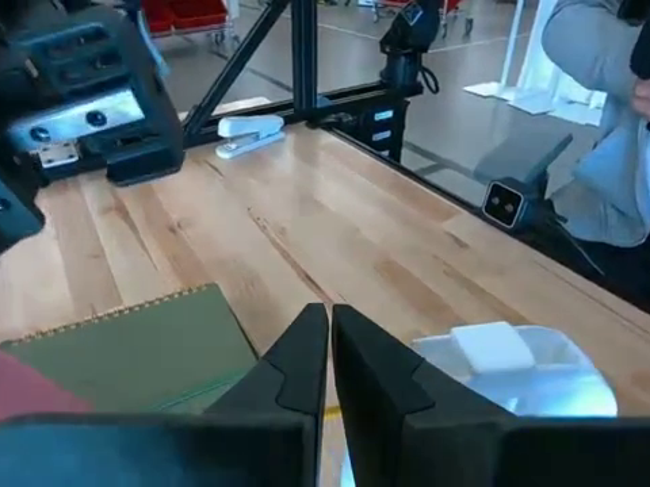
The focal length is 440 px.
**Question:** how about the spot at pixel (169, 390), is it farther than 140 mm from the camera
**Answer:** Yes.

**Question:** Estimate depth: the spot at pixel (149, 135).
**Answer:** ~151 mm.

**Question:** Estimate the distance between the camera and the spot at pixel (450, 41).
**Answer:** ~4435 mm.

